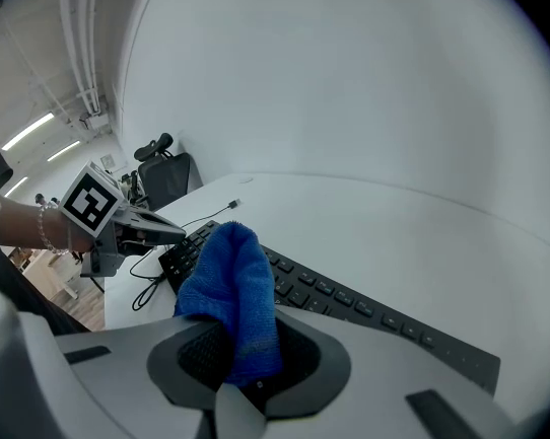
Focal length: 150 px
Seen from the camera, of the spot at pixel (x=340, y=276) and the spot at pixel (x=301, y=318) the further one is the spot at pixel (x=340, y=276).
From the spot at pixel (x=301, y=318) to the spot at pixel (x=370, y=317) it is 8 centimeters.
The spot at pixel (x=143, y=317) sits 14 centimeters from the camera.
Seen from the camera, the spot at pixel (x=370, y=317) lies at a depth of 11 centimeters.
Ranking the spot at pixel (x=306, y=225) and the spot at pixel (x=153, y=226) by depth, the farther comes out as the spot at pixel (x=306, y=225).
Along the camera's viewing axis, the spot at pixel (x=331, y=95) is 32 centimeters out.
